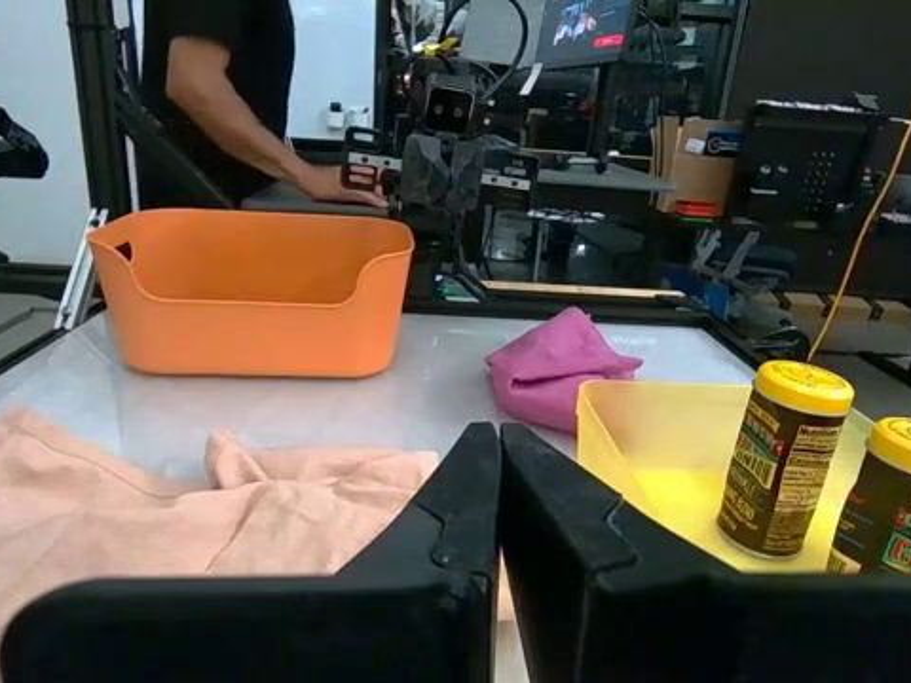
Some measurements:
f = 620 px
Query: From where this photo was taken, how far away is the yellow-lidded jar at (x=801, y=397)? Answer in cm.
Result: 32.6cm.
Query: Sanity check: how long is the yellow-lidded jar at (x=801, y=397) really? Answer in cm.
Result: 11.4cm.
